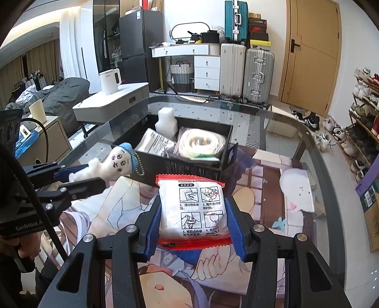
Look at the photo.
Work out how far the printed plastic pouch at pixel <155, 143> is from the camera's viewpoint.
a. 26.2 cm b. 100.1 cm c. 51.2 cm
a.
Work out how far the white foam chunk at pixel <165, 122> is from the camera's viewpoint.
a. 27.0 cm b. 56.9 cm
a.
Work out how far the spot at <270, 116> is from the camera's viewpoint.
a. 49.9 cm b. 189.9 cm c. 97.3 cm
a.
Work out how far the black rectangular box at pixel <194, 164> is from the camera's viewpoint.
a. 37.3 cm b. 17.9 cm c. 8.6 cm
b.
Work out how far the spot at <244, 229> is from the camera's viewpoint.
a. 5.2 cm b. 7.4 cm
b.
Work out how far the spot at <202, 67> is from the camera's viewpoint.
a. 170.6 cm b. 111.3 cm c. 261.6 cm
a.
